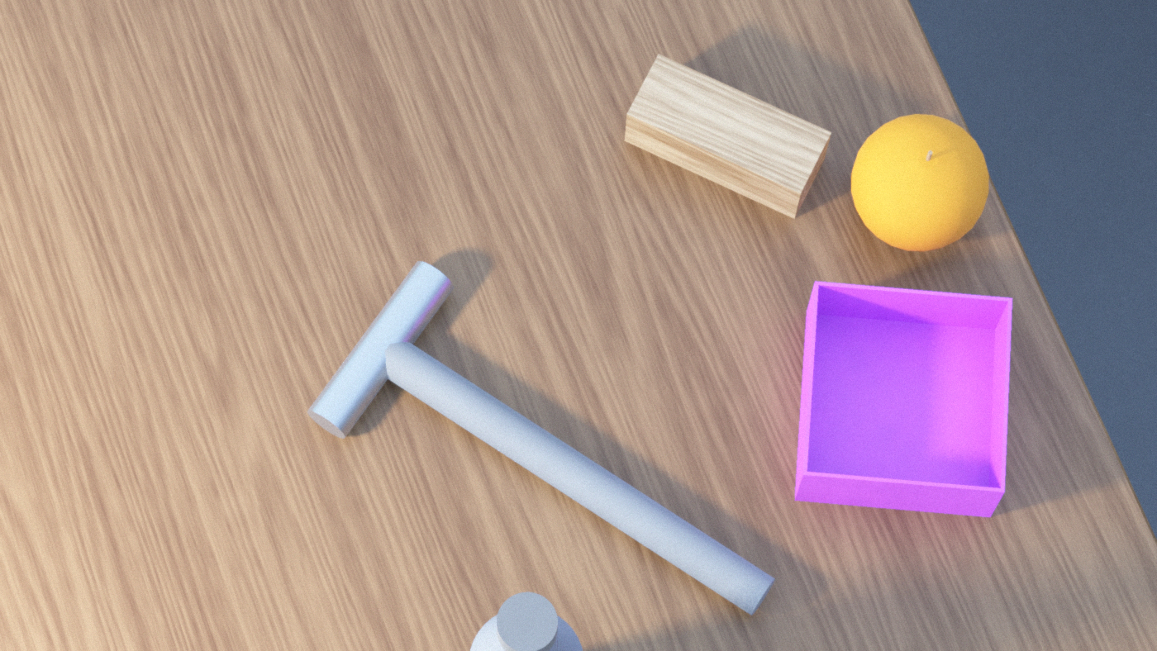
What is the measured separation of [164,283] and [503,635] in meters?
0.404

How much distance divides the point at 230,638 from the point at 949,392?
1.437 feet

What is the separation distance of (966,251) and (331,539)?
41.1 cm

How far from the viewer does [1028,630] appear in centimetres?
171.8

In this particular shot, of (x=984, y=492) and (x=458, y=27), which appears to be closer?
(x=984, y=492)

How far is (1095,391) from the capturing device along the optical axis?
2621 mm

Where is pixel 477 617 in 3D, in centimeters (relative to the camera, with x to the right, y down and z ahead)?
(-5.7, 16.6, 171.4)

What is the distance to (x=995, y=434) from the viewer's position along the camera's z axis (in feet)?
5.682

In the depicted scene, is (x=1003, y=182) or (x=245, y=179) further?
(x=1003, y=182)

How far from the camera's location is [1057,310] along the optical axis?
8.675 ft

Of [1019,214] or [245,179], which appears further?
[1019,214]

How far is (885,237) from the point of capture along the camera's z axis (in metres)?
1.755

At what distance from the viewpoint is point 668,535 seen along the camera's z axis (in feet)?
5.595

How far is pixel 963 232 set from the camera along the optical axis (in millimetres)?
1752

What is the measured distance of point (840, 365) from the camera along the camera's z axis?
1.763m

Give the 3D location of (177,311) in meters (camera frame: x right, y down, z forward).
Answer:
(-0.235, -0.008, 1.769)

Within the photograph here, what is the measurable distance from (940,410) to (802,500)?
0.321 feet
